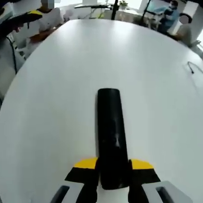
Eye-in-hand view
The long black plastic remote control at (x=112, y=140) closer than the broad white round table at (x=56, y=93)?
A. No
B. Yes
B.

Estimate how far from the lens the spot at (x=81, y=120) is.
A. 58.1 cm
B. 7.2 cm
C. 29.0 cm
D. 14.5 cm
D.

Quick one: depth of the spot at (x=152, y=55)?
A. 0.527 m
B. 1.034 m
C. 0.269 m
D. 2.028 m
C.

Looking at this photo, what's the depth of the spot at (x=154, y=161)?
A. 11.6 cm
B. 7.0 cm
A.

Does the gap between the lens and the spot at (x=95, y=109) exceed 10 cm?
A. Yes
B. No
A.

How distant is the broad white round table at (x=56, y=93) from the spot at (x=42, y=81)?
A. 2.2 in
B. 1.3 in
A.

